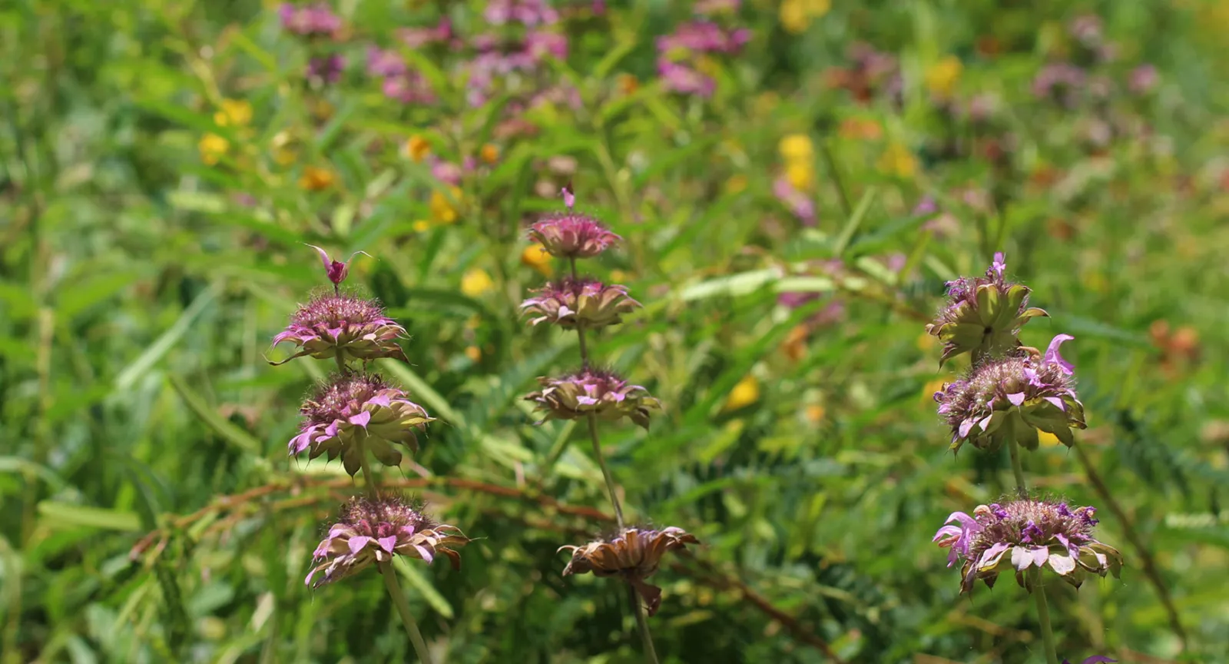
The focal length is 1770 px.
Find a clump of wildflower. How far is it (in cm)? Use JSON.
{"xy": [1026, 542], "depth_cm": 46.8}
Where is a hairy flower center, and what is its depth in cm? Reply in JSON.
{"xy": [337, 311], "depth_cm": 48.4}
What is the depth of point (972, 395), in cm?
47.8
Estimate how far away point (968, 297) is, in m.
0.488
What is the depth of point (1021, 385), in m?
0.470
